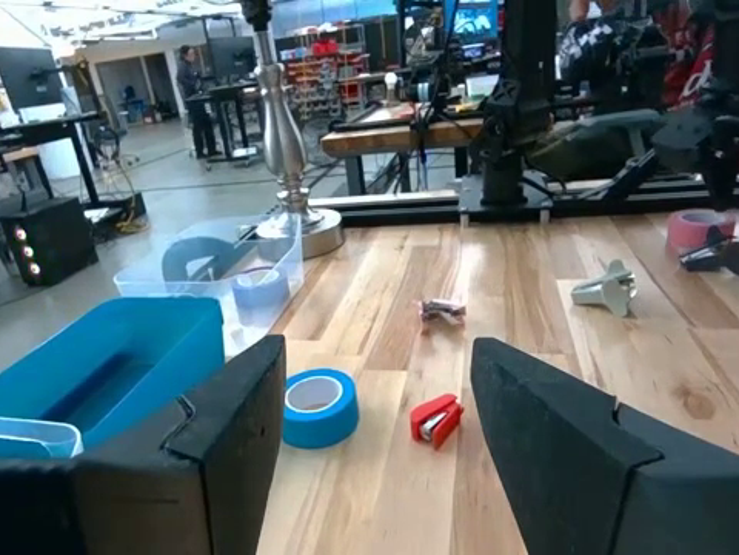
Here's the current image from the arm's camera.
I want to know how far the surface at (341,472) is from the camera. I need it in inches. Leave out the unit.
13.0
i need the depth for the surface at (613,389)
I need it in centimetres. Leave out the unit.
38.0
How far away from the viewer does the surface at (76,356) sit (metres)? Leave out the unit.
0.419
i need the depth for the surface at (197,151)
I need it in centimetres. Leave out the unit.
552.4
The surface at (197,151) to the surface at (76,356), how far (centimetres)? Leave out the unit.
558.0
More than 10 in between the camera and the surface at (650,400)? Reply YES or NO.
YES.
